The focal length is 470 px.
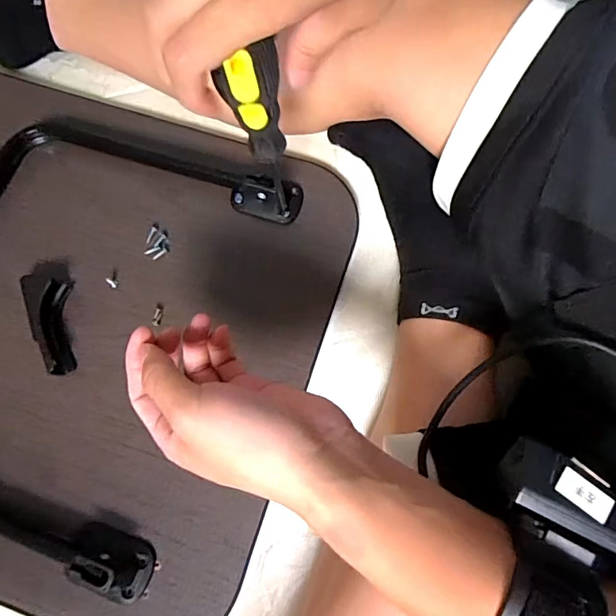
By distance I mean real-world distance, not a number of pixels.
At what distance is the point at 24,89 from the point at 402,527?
1.628 ft

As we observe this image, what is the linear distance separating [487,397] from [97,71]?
46.9 centimetres

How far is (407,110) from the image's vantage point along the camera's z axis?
0.338 meters

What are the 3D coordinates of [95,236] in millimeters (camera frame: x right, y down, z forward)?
(-180, -61, 395)

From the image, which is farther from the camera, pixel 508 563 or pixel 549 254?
pixel 549 254

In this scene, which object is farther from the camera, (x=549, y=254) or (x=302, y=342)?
(x=302, y=342)

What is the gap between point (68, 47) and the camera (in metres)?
0.448

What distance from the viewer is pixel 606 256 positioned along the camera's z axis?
0.980 ft

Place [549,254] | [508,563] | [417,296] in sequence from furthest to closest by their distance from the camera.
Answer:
1. [417,296]
2. [549,254]
3. [508,563]

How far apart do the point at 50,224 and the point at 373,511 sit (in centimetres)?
35.2

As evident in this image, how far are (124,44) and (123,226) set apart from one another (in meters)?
0.174

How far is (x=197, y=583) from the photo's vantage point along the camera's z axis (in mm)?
324

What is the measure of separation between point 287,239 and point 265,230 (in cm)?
2.0

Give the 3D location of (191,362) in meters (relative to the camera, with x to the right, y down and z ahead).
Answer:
(-0.072, 0.033, 0.287)

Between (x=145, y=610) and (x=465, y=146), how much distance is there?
1.253 feet

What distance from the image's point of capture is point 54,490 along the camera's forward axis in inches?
13.43

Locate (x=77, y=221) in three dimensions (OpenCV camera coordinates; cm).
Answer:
(-19.7, -7.4, 39.8)

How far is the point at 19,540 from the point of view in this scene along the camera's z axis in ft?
1.038

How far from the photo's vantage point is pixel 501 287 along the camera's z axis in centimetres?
32.0

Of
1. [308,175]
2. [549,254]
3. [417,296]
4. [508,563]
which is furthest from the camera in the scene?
[308,175]

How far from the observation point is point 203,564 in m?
0.328

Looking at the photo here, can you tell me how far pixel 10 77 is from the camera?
44.6 centimetres
